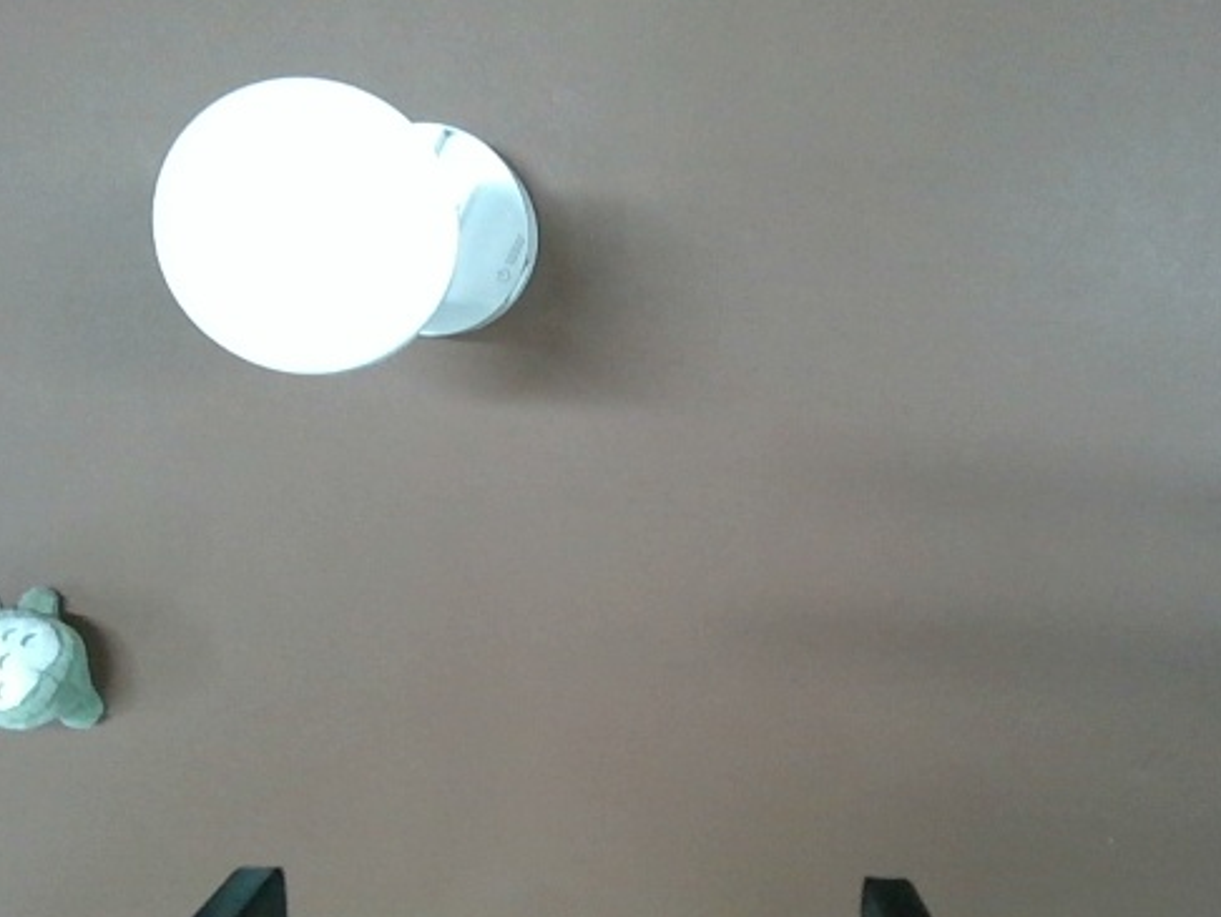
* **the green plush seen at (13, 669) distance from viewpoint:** 60.9 cm
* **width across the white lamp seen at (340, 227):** 11.1 cm
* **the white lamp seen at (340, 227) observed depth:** 37.9 cm
